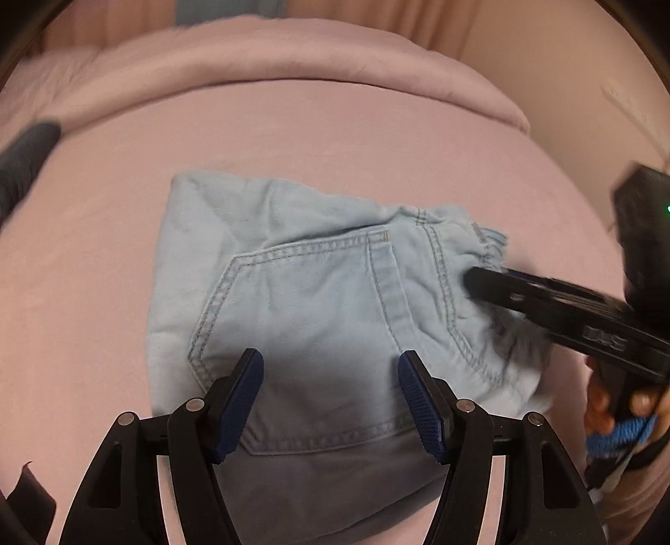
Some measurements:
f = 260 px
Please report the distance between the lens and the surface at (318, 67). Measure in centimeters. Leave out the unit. 36.7
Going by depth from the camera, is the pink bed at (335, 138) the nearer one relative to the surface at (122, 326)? No.
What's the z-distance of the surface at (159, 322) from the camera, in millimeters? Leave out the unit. 106
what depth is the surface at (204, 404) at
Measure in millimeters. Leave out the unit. 69
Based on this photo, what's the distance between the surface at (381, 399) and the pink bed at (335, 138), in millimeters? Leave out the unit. 256
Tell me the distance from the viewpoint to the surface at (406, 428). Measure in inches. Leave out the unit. 4.3
